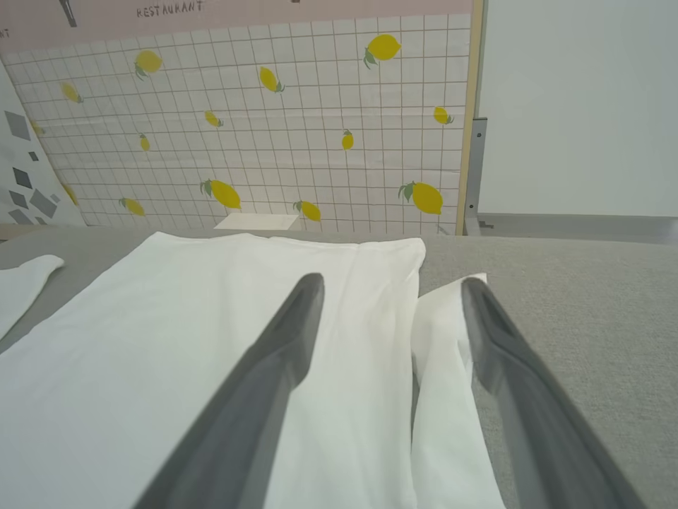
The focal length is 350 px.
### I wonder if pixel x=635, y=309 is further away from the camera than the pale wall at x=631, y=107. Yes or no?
no

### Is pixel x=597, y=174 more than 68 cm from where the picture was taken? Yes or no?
yes

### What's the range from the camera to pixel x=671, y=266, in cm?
Measured from the camera, pixel x=671, y=266 is 33.8 cm away.

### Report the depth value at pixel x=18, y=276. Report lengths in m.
The range from the camera to pixel x=18, y=276 is 0.446 m.

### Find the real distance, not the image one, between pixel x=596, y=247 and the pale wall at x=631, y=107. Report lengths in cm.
The pale wall at x=631, y=107 lies at a distance from pixel x=596, y=247 of about 69.4 cm.

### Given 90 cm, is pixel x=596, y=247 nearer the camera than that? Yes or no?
yes

